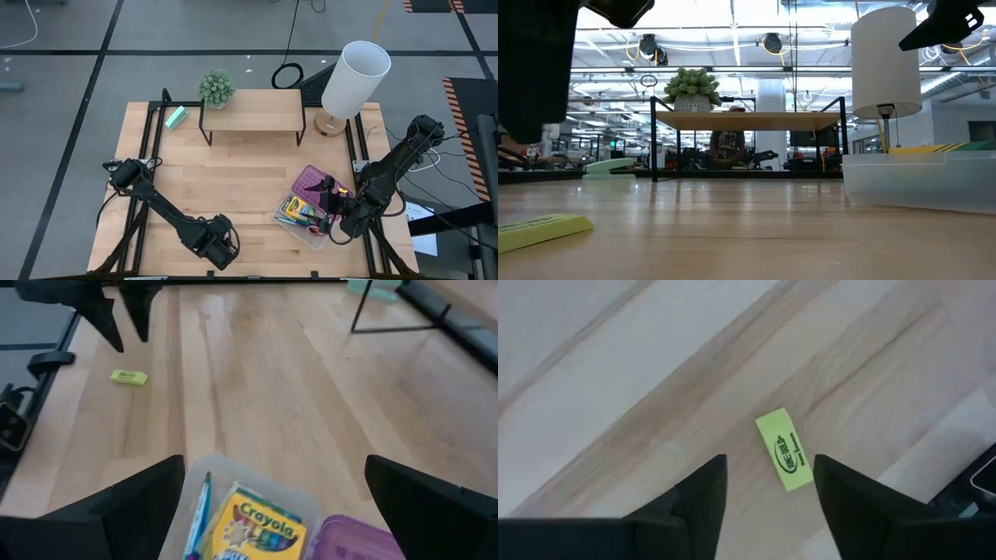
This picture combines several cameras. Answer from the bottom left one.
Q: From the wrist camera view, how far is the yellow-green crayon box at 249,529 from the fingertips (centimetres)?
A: It's 12.2 cm.
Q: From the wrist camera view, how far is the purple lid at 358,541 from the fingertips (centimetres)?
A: It's 17.8 cm.
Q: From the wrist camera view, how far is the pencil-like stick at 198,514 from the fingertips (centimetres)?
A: It's 16.4 cm.
